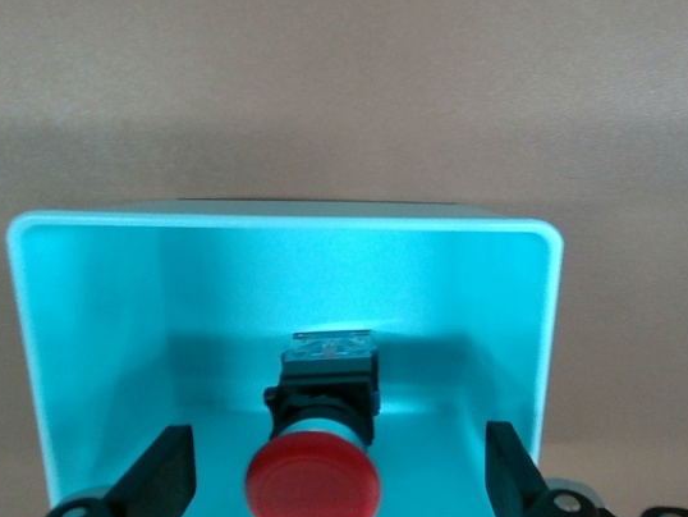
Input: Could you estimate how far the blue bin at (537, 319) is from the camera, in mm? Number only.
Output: 138
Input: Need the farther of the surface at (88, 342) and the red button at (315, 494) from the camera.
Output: surface at (88, 342)
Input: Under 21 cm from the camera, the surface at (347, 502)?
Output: Yep.
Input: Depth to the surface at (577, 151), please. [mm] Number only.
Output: 189
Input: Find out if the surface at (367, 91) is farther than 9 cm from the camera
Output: Yep.
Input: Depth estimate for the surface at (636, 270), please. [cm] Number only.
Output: 20
